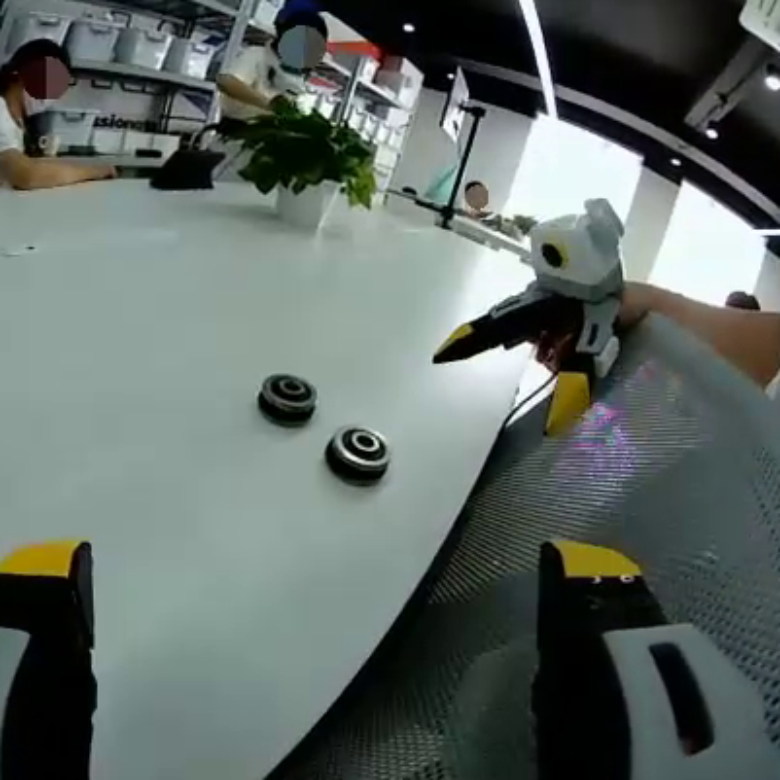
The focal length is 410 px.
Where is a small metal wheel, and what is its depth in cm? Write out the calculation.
Location: (354, 452)
Opposite edges: (332, 441), (386, 468)
Size in pixels = √((386 − 332)² + (468 − 441)²) = 60 px
Real size ≈ 4.0 cm
Distance = focal length × real size ÷ size in pixels = 410 × 4.0 ÷ 60 = 27.3 cm
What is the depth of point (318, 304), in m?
0.522
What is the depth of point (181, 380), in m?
0.306
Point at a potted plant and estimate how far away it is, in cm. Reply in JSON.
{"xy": [308, 158], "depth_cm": 84.6}
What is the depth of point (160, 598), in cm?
15.5
